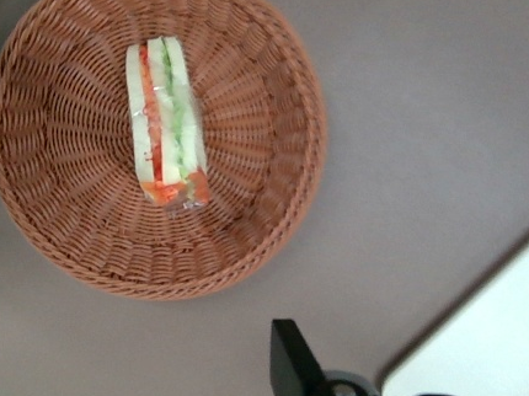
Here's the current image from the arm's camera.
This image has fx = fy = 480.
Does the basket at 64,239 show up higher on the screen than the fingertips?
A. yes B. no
A
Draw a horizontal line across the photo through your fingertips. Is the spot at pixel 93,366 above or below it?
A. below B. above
A
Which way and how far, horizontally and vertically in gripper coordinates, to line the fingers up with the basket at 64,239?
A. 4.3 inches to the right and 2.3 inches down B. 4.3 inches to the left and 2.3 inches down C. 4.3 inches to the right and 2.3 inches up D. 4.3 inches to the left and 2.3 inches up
B
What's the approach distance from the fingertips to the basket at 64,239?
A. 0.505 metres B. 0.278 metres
B
